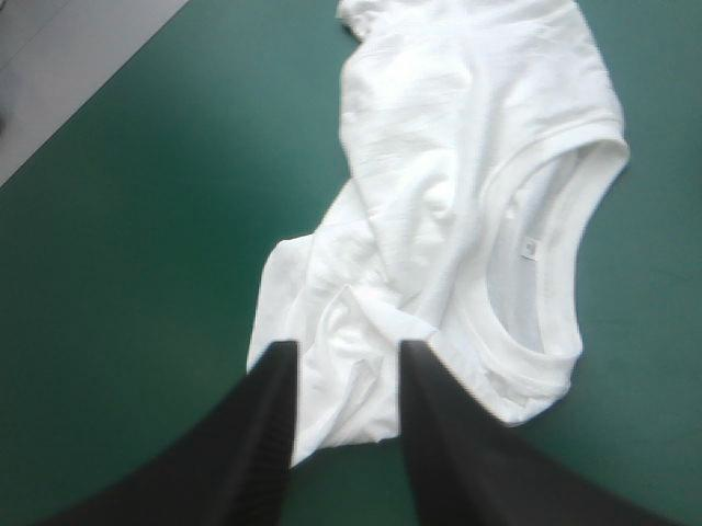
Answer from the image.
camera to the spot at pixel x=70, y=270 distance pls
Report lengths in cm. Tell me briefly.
About 56.9 centimeters.

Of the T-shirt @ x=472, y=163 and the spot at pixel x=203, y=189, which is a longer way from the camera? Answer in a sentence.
The spot at pixel x=203, y=189 is farther.

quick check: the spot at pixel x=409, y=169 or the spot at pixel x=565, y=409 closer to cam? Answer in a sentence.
The nearer one is the spot at pixel x=565, y=409.

